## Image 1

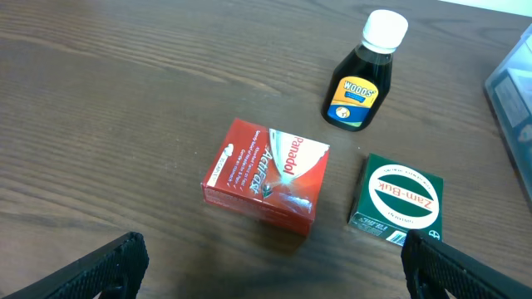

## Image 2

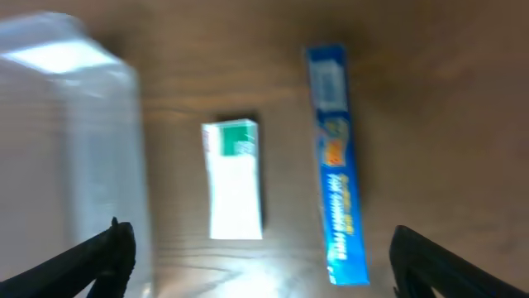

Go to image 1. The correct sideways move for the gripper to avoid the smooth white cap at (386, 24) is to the left.
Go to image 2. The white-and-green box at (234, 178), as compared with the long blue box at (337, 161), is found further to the left in the image.
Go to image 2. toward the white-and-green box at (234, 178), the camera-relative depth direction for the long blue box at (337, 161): farther
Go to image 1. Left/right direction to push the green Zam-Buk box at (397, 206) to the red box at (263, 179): left.
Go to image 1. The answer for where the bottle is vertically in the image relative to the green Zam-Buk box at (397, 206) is up.
